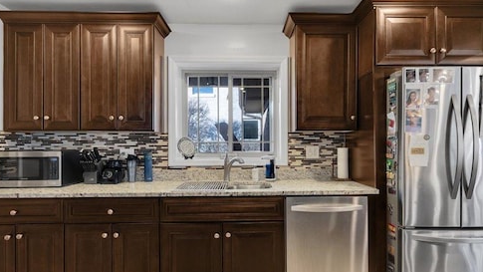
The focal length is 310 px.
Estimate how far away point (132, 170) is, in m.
2.869
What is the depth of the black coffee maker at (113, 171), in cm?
274.8
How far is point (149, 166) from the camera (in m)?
2.904
